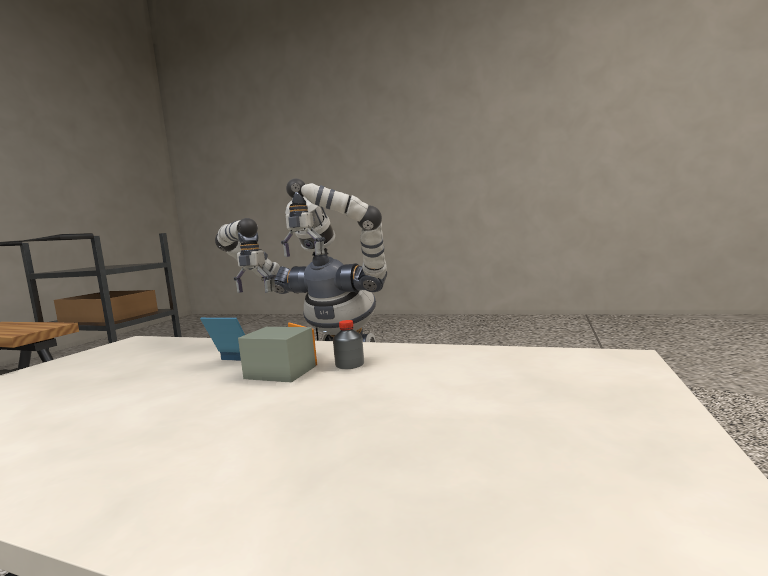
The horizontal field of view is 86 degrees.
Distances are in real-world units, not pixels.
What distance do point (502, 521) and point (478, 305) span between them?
16.366ft

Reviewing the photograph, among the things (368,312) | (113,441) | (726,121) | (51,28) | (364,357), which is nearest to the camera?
(113,441)

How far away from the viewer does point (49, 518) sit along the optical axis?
60.9 centimetres

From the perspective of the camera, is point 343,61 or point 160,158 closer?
point 343,61

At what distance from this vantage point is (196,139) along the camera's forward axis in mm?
6565

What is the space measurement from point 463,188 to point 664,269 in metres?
2.460

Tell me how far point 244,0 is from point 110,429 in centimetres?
682.1

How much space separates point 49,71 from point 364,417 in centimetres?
669.2

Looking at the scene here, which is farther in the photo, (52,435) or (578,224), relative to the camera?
(578,224)

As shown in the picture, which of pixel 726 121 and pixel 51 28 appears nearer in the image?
pixel 726 121

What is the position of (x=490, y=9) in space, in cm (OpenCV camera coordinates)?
(124.5, -325.7, 480.8)

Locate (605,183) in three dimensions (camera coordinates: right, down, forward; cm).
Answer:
(251.8, -118.8, 467.5)

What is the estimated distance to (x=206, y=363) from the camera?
1337 millimetres

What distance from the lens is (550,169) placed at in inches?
190.94

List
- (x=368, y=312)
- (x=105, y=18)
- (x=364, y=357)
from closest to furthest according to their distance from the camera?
(x=364, y=357), (x=368, y=312), (x=105, y=18)

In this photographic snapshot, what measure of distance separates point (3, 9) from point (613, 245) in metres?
7.533

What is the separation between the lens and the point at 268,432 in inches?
32.54

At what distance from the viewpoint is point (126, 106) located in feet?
20.087

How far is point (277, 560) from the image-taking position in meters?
0.496

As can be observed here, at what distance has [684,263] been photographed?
4.530 meters

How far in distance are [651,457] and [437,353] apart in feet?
2.183

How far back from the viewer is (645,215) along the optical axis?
15.051 ft

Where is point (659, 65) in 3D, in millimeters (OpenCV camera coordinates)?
(2903, -2345, 4333)
